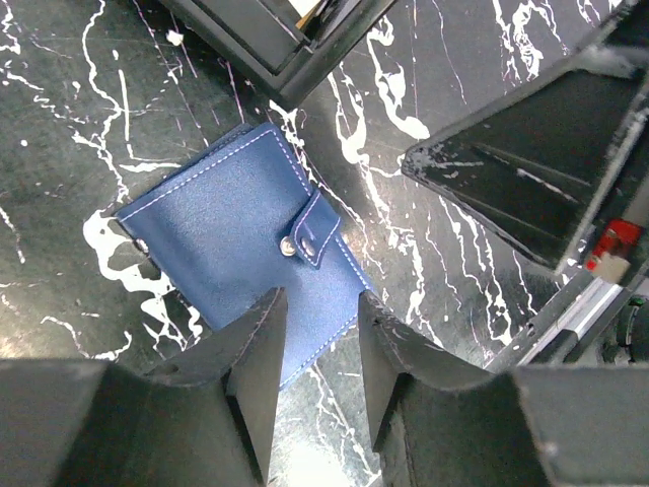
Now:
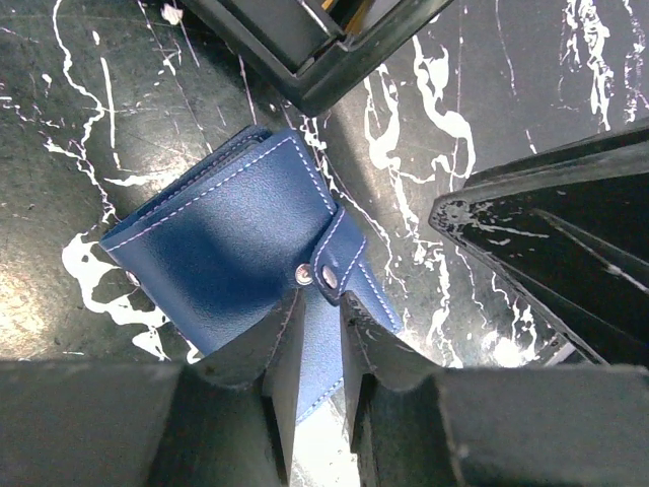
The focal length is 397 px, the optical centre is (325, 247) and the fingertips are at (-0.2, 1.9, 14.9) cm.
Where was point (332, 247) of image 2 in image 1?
[309, 222]
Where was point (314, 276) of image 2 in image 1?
[296, 248]
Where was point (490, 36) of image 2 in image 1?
[438, 56]
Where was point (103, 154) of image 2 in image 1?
[119, 145]
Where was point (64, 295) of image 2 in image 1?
[84, 263]
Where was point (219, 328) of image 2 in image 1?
[216, 292]
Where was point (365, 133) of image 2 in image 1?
[337, 133]
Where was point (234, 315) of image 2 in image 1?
[228, 280]
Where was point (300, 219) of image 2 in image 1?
[282, 198]
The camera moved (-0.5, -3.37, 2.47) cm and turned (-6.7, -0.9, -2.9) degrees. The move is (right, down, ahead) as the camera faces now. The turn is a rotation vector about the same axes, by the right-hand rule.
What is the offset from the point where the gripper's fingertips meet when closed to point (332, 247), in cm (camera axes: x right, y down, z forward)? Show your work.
Same point in image 1: (309, 222)
Lens distortion: small
Corrected for the turn = (309, 222) rotated by (6.7, 0.9, 2.9) degrees = (318, 174)
Shift in y = 174 − 247 = -73 px
Pixels from centre = 174 − 247 = -73 px
Depth = (focal length × move down − pixels from centre × move ahead) / shift = (397 × (-3.37) − (-73) × 2.47) / (-73) = (-1337.89 − (-180.31)) / (-73) = -1157.58 / (-73) = 15.9 cm
Right of the camera = (x − centre x) × depth / focal length = (332 − 325) × 15.9 / 397 = 0.3 cm
Down from the camera = (y − centre y) × depth / focal length = (247 − 247) × 15.9 / 397 = 0.0 cm
From the fingertips = (right, down, depth) − fingertips = (0.3, 0.0, 15.9) − (-0.2, 1.9, 14.9) = (0.5, -1.9, 1.0) cm
Is that point where the fingertips would close? no
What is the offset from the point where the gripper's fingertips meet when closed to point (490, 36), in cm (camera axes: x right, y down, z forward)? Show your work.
Same point in image 1: (438, 56)
Lens distortion: small
Corrected for the turn = (438, 56) rotated by (6.7, 0.9, 2.9) degrees = (464, 1)
Shift in y = 1 − 36 = -35 px
Pixels from centre = 1 − 247 = -246 px
Depth = (focal length × move down − pixels from centre × move ahead) / shift = (397 × (-3.37) − (-246) × 2.47) / (-35) = (-1337.89 − (-607.62)) / (-35) = -730.27 / (-35) = 20.9 cm
Right of the camera ≈ 8.8 cm
Down from the camera ≈ -11.3 cm
From the fingertips = (right, down, depth) − fingertips = (8.8, -11.3, 20.9) − (-0.2, 1.9, 14.9) = (9.0, -13.2, 6.0) cm
Is that point where the fingertips would close? no
